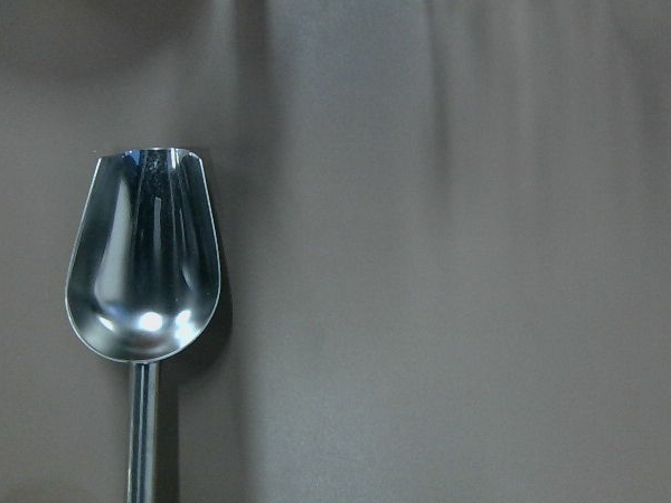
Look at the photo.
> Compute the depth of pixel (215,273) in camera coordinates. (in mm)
About 333 mm.
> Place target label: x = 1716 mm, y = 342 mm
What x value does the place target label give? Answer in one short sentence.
The label gives an x value of 1716 mm.
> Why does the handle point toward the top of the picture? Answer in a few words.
It doesn't; it points down.
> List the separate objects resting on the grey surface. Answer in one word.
Scoop
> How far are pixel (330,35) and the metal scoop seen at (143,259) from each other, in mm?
201 mm
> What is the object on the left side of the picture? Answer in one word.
Scoop
